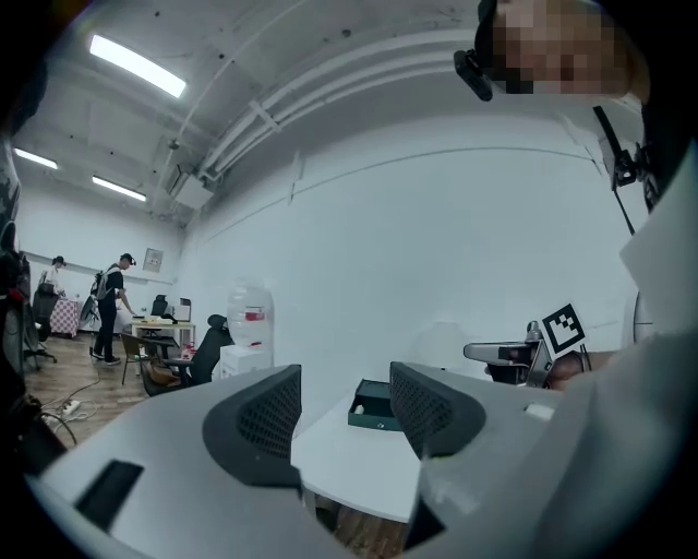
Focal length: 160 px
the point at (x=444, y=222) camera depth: 0.80 m
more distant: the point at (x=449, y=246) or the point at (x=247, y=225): the point at (x=247, y=225)
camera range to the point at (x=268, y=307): 1.24 m
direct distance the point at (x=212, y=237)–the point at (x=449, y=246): 3.30 m
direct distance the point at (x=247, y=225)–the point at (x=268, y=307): 1.17 m
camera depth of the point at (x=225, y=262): 1.85 m
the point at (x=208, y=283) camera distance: 2.04 m
